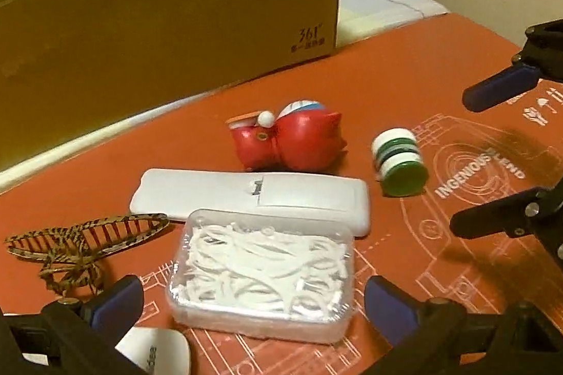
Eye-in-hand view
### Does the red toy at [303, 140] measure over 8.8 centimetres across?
no

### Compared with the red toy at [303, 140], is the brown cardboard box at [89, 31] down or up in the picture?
up

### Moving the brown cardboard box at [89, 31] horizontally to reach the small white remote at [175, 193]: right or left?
right

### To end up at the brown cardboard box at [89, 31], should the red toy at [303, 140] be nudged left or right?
left

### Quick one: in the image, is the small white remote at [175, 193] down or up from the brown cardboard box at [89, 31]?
down

